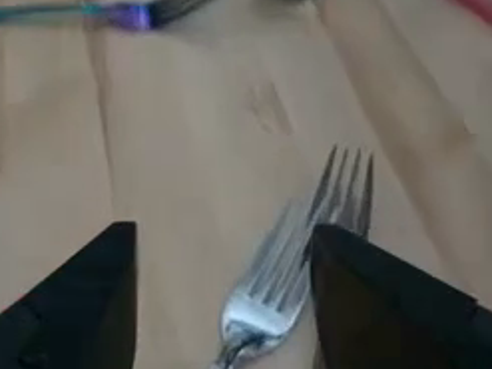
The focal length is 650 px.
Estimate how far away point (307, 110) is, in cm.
33.1
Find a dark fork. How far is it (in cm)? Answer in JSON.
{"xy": [130, 14], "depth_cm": 36.8}
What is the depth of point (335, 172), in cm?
30.1
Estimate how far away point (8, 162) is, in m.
0.294
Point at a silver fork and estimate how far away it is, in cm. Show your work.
Location: (263, 308)
Endpoints: (222, 324), (271, 350)
Size in the image = √((271 − 222)² + (350 − 324)²) = 55 px
Real size ≈ 2.1 cm
Depth = focal length × real size ÷ size in the image = 650 × 2.1 ÷ 55 = 24.8 cm
